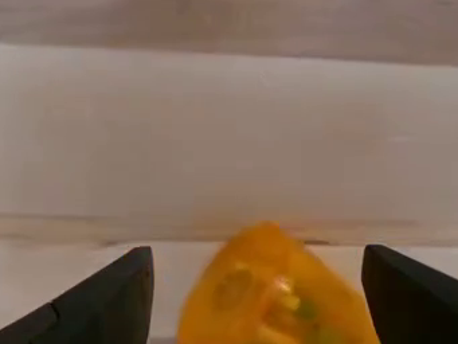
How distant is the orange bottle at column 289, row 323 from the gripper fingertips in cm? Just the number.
2
